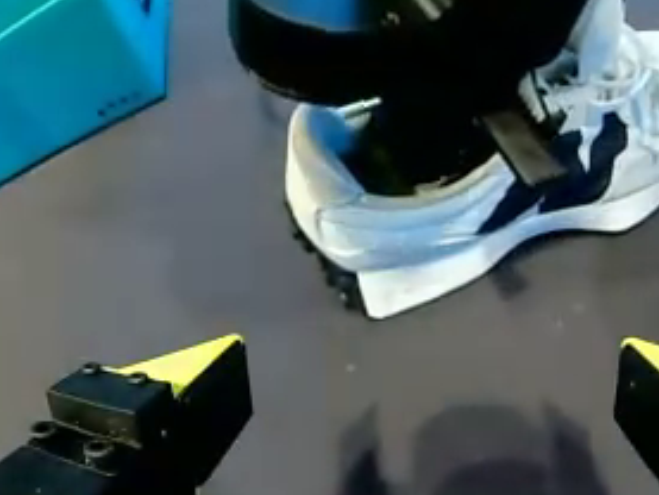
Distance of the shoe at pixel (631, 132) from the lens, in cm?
22.7

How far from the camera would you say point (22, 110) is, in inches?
15.8

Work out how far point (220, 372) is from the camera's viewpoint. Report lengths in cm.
10.6

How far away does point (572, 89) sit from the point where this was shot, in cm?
20.3

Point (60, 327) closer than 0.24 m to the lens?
no

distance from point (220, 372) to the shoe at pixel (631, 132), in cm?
23.6

